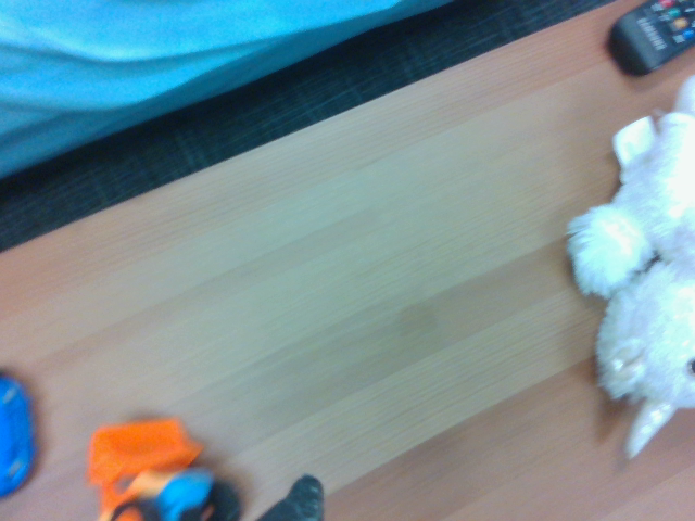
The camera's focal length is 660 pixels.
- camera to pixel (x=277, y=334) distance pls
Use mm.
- Its depth is about 428 mm.
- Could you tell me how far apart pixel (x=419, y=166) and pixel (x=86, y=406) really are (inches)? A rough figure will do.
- The distance is about 11 in.
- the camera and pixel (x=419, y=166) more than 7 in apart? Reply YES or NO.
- YES
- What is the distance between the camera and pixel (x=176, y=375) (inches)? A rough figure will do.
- Somewhere near 17 in.
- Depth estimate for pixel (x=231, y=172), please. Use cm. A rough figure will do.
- Looks like 45 cm.
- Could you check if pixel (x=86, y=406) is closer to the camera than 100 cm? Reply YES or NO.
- YES
